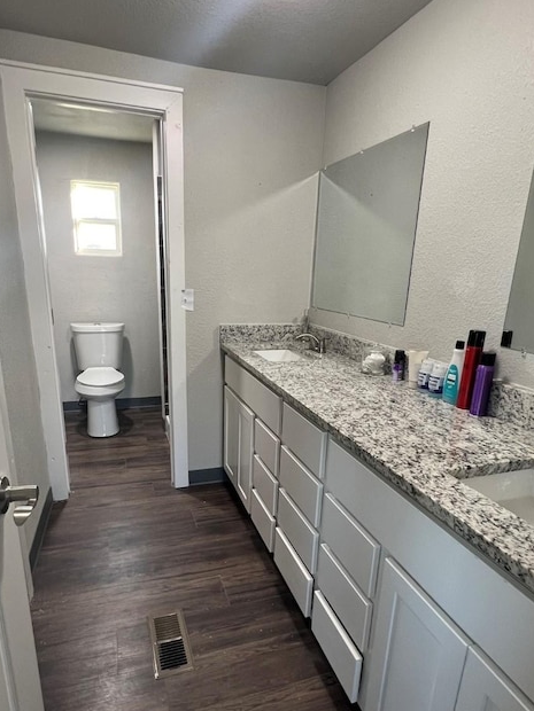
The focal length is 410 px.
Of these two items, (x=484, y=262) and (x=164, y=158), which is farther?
(x=164, y=158)

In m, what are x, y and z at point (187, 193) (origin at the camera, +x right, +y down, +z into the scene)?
(-0.44, -0.88, 2.36)

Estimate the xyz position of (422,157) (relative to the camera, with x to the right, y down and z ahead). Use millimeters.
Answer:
(636, -800, 1778)

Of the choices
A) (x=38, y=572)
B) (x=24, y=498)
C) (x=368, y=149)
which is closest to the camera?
(x=24, y=498)

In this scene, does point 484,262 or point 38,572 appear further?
point 38,572

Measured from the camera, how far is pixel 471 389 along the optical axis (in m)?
1.40

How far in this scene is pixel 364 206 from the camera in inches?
86.5

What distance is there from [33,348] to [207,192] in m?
1.28

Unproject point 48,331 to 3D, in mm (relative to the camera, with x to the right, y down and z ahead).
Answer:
(-1184, -116, 2238)

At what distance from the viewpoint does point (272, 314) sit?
2.64 m

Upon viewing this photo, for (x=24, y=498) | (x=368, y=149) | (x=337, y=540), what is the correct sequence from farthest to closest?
(x=368, y=149), (x=337, y=540), (x=24, y=498)

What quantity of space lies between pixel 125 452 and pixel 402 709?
258 cm

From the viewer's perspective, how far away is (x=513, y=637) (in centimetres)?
67

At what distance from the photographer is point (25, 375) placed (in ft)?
6.60

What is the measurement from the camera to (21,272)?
2.12 metres

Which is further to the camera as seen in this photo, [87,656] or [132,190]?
[132,190]

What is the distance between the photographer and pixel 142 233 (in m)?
3.79

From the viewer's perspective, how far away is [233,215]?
2471mm

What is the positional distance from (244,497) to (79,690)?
1.14m

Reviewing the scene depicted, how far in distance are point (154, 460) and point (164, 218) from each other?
5.46 feet

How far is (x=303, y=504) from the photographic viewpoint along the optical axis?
1.48 metres

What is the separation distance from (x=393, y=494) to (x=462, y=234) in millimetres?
1059

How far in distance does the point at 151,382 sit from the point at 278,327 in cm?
192
